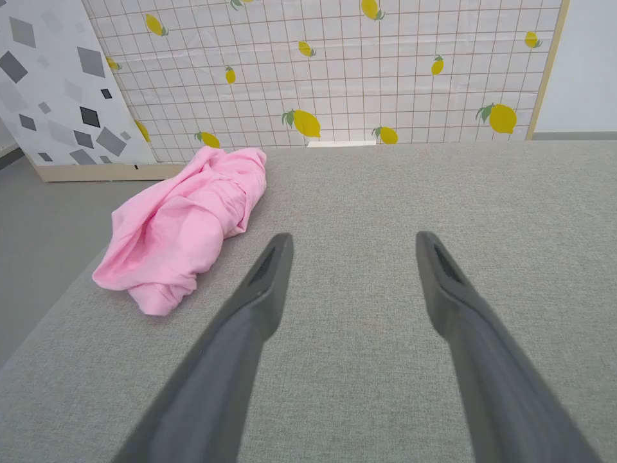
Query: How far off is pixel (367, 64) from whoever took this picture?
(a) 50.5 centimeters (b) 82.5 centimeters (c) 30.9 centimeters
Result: (b)
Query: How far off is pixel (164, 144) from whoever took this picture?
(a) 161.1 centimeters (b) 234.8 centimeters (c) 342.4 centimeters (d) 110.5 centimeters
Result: (d)
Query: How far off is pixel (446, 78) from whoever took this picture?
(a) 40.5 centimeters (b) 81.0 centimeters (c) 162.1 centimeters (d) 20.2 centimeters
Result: (b)
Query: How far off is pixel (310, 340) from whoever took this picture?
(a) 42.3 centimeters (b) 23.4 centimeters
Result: (b)
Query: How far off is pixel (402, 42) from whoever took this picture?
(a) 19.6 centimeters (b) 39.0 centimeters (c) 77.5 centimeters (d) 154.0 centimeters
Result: (c)
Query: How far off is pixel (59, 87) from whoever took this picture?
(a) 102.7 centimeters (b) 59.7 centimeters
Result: (a)
